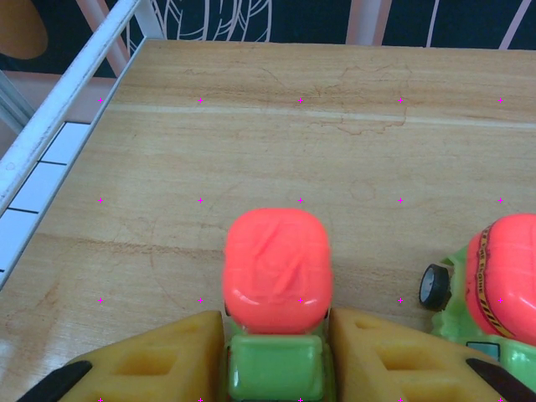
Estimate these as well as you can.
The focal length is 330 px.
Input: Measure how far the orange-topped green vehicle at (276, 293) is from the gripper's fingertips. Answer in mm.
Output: 28
